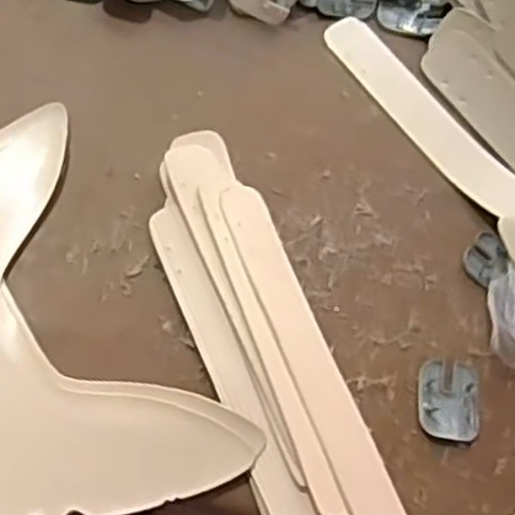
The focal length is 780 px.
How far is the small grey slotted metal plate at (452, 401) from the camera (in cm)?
39.5
